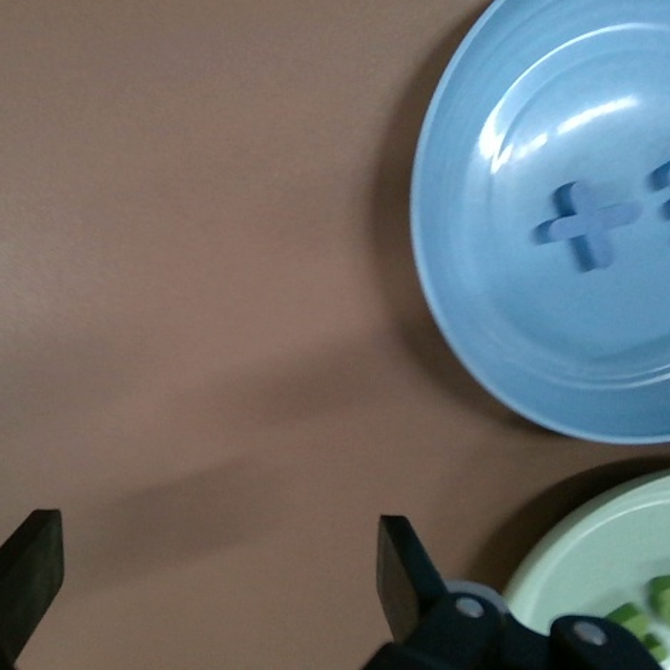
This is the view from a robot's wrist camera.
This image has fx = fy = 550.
Prompt: Horizontally in the frame, is the plate located at <559, 203> to the right or left of the hand?
[A] right [B] left
Response: A

Prompt: If the goal is to close the gap to the plate located at <559, 203>, should the gripper travel up or down in the image?
[A] down [B] up
Response: B

